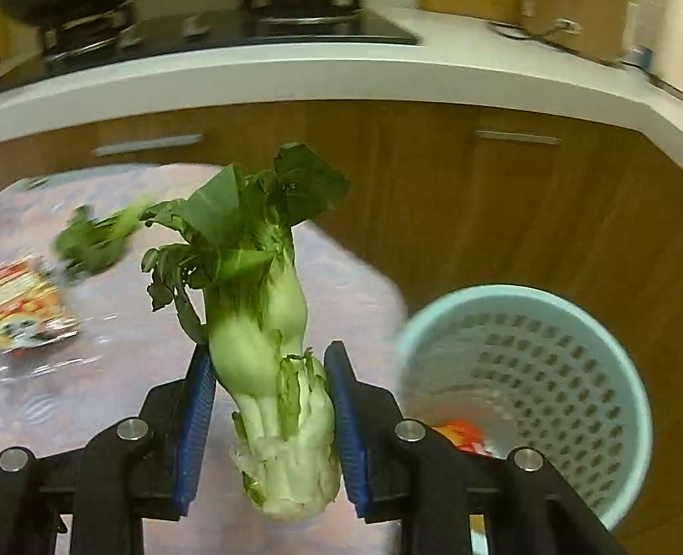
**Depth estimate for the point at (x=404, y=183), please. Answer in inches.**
21.5 in

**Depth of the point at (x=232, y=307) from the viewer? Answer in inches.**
4.0 in

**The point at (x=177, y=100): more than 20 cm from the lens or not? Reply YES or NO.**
YES

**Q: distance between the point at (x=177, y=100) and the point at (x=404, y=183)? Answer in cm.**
31.7 cm

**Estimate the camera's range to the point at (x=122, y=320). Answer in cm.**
26.9 cm

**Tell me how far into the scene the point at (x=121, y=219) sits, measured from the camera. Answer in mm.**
320 mm

